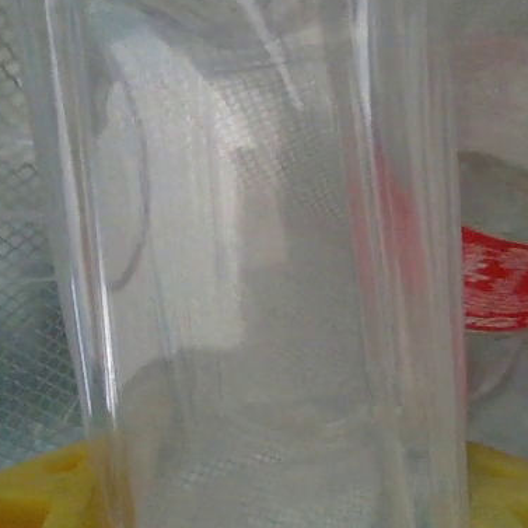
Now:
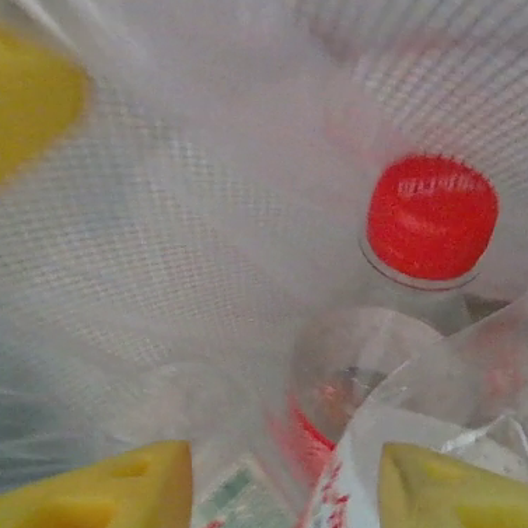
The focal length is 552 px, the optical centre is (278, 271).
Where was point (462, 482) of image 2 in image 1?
on the gripper
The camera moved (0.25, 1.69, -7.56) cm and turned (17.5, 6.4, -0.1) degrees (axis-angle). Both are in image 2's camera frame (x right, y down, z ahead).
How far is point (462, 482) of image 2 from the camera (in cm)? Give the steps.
Match in image 1: it moves with the camera, so can't triangulate
Estimated depth ≈ 7.6 cm
